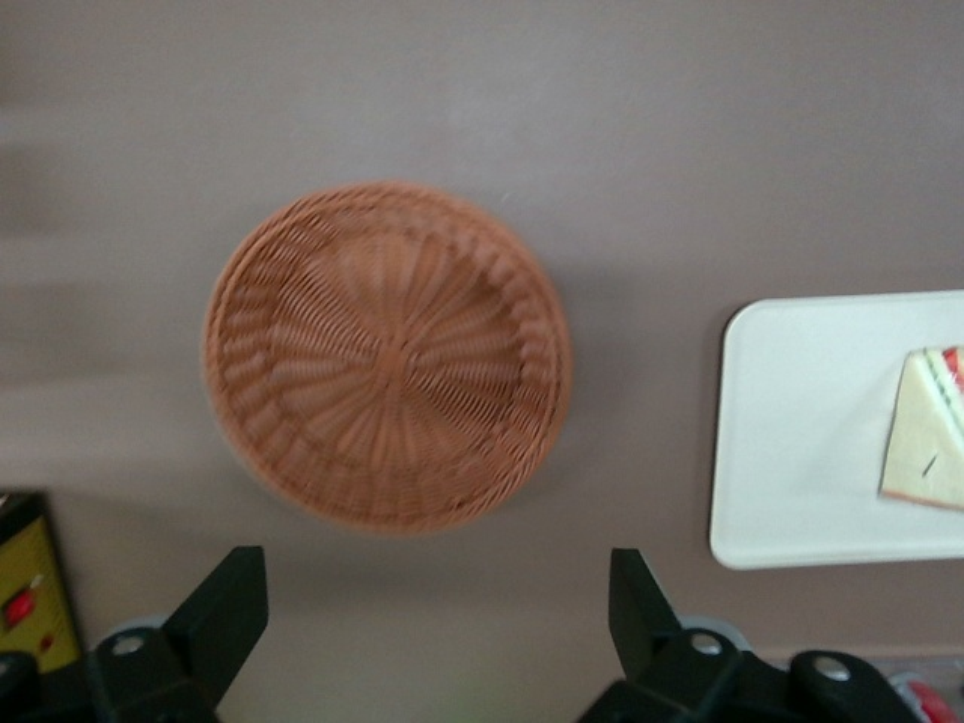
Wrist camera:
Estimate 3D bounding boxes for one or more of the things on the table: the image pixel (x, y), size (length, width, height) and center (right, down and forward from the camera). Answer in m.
1. brown wicker basket: [392, 357]; [0.283, 0.283, 0.058]; [-0.076, 0.002, 0.491] m

